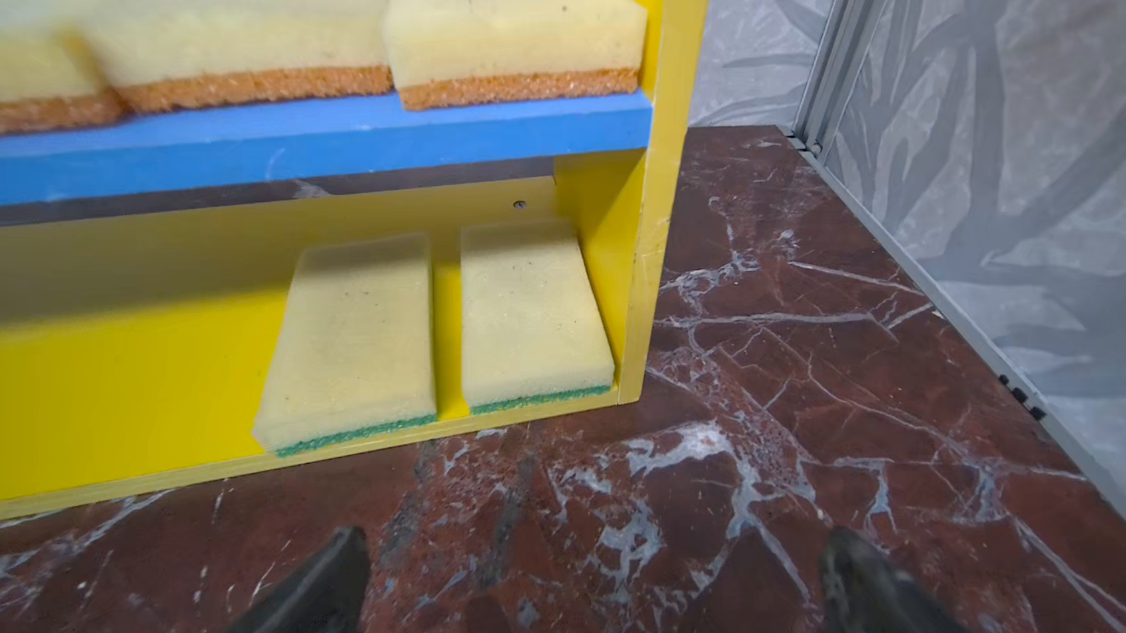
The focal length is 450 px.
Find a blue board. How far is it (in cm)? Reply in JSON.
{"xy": [180, 150], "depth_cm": 11.5}
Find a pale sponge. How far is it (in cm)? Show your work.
Pixel: (349, 376)
Endpoints: (276, 347), (431, 341)
Size in pixels = √((431 − 276)² + (347 − 341)²) = 155 px
Physical size ≈ 7.0 cm
Depth = focal length × physical size / size in pixels = 450 × 7.0 / 155 = 20.3 cm
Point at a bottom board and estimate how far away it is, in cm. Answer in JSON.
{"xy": [122, 317], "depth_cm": 24.8}
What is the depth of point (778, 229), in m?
0.344
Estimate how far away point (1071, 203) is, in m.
0.279
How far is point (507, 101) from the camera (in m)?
0.134
